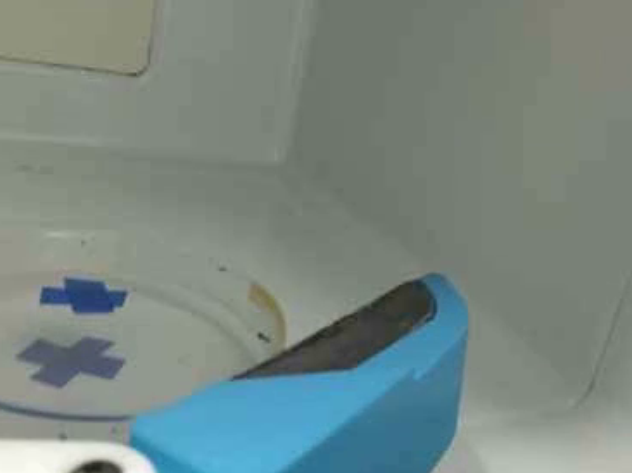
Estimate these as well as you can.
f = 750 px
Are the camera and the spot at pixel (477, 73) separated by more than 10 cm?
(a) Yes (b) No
a
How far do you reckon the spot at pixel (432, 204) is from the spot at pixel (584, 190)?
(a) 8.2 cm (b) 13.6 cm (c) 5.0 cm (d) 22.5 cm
a
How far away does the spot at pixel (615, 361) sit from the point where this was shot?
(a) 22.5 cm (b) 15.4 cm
a
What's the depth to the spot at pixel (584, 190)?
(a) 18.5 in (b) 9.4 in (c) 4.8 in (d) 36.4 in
b
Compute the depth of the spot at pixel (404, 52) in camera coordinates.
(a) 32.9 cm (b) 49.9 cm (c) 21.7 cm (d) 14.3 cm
a
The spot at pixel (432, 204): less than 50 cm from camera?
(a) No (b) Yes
b
